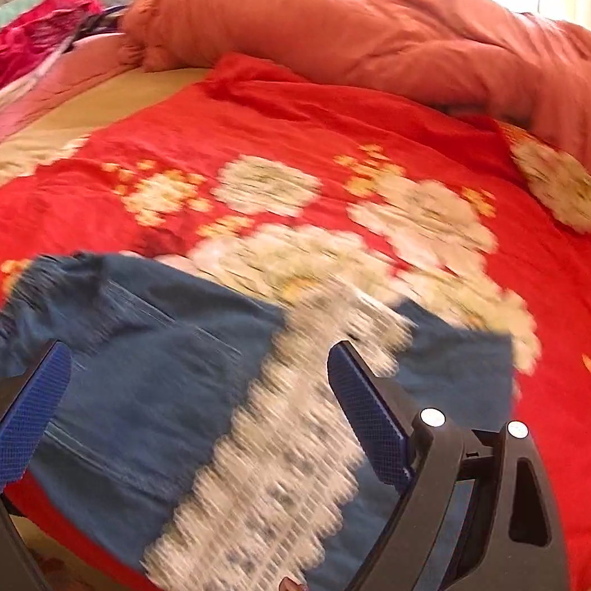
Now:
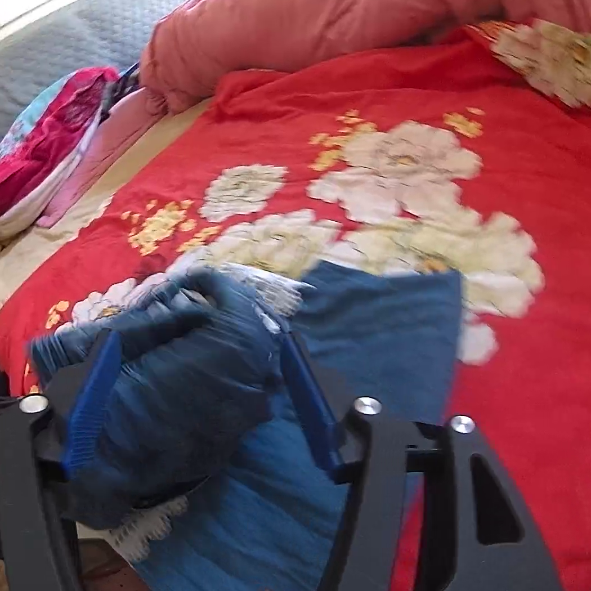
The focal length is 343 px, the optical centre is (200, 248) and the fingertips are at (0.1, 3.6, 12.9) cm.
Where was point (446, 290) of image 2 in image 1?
[507, 347]
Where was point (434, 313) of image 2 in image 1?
[505, 365]
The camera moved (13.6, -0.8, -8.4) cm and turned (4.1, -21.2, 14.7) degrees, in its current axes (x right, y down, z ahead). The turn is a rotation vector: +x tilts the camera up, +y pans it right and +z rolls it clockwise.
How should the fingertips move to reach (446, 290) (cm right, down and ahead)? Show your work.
Match in image 1: (507, 347)
Lens distortion: too large to triangulate
Depth by eye: about 14.7 cm
Right of the camera: about 13.1 cm
Down from the camera: about 2.2 cm
Offset = (right, down, depth) - fingertips = (13.1, 2.2, 14.7) - (0.1, 3.6, 12.9) = (13.0, -1.4, 1.8) cm
Would closing now pinch that exact spot? no
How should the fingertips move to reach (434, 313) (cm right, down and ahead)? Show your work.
Match in image 1: (505, 365)
Lens distortion: too large to triangulate
Depth by eye: about 14.4 cm
Right of the camera: about 12.1 cm
Down from the camera: about 3.3 cm
Offset = (right, down, depth) - fingertips = (12.1, 3.3, 14.4) - (0.1, 3.6, 12.9) = (12.0, -0.3, 1.5) cm
Would closing now pinch that exact spot? no
